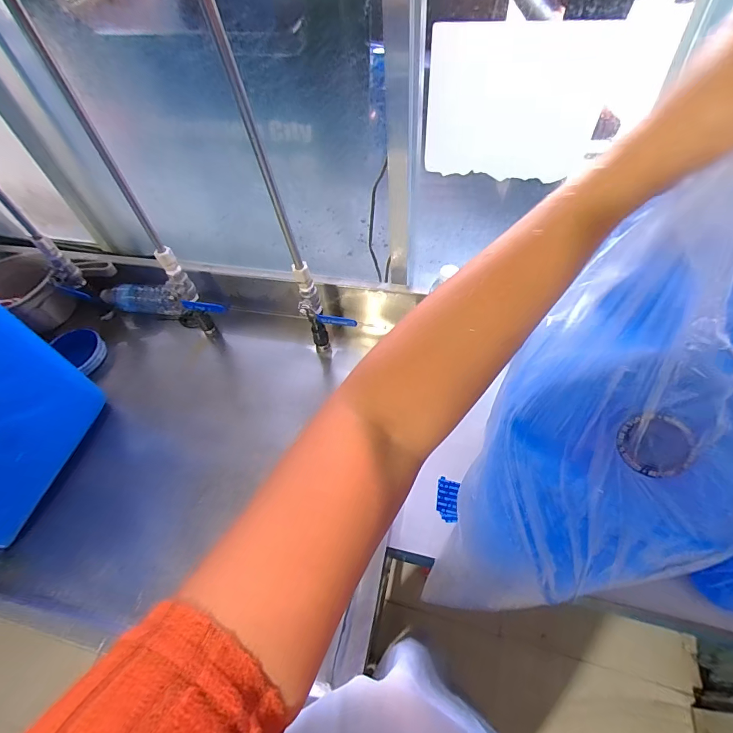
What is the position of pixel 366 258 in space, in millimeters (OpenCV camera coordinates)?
(-1, -216, 774)

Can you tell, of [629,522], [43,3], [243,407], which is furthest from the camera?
[243,407]

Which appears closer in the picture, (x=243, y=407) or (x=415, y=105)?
(x=415, y=105)

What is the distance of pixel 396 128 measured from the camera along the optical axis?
0.522m

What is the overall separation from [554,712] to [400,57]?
62.39 inches

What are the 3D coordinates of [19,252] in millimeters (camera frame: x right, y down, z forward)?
(-857, -281, 959)

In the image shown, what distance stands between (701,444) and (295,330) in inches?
33.24

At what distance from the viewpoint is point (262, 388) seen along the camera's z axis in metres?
0.953

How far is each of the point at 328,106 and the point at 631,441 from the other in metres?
0.603

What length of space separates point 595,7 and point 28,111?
947mm

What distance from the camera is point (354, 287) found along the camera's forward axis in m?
0.721

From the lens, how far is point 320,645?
0.174 meters

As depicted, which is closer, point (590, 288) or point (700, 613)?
point (590, 288)

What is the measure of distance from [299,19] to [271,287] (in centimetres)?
40.6

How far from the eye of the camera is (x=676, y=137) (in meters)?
0.207

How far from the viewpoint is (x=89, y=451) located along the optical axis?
2.243 ft

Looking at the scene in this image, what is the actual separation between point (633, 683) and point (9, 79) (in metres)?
2.057

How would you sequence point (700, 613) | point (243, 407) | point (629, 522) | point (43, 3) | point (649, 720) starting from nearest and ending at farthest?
point (629, 522) < point (700, 613) < point (43, 3) < point (243, 407) < point (649, 720)

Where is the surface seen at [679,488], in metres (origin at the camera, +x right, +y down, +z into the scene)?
(0.177, 0.069, 0.221)

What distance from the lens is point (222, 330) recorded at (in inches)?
33.55

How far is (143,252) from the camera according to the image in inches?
39.50

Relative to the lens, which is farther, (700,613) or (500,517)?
(700,613)

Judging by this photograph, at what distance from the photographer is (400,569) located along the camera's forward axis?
1.323 metres
